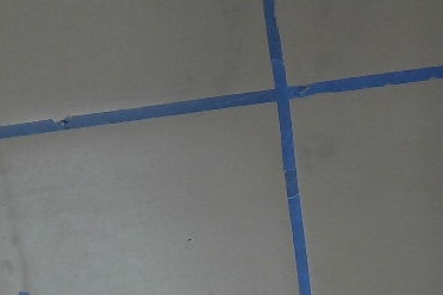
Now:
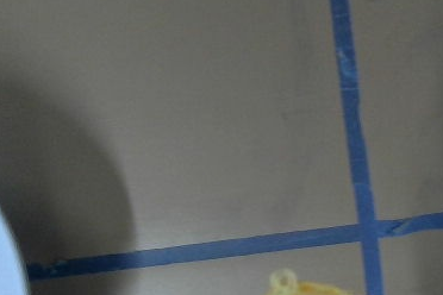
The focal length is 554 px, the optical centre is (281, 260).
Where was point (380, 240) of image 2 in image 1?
[290, 101]
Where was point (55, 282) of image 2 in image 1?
[63, 133]
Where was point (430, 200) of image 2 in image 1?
[323, 72]
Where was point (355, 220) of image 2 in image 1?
[273, 86]
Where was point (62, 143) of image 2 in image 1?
[69, 31]
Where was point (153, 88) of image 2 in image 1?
out of view
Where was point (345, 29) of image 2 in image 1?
out of view
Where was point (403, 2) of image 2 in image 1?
out of view
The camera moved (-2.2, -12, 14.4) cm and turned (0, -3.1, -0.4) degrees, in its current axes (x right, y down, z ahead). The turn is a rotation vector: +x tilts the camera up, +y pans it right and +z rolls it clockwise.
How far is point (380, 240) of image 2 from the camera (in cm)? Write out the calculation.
Same point in image 1: (290, 101)
Lens distortion: small
Without the rotation = (290, 101) rotated by (0, 3.1, 0.4) degrees = (321, 101)
Disparity in y = 101 - 240 = -139 px
Pixels from centre = 101 - 260 = -159 px
Depth = (focal length * move down - pixels from centre * move ahead) / disparity = (554 * (-12) - (-159) * 14.4) / (-139) = (-6648 - (-2289.6)) / (-139) = -4358.4 / (-139) = 31.4 cm
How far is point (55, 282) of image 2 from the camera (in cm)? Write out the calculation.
Same point in image 1: (63, 133)
Lens distortion: small
Without the rotation = (63, 133) rotated by (0, 3.1, 0.4) degrees = (98, 134)
Disparity in y = 134 - 282 = -148 px
Pixels from centre = 134 - 260 = -126 px
Depth = (focal length * move down - pixels from centre * move ahead) / disparity = (554 * (-12) - (-126) * 14.4) / (-148) = (-6648 - (-1814.4)) / (-148) = -4833.6 / (-148) = 32.7 cm
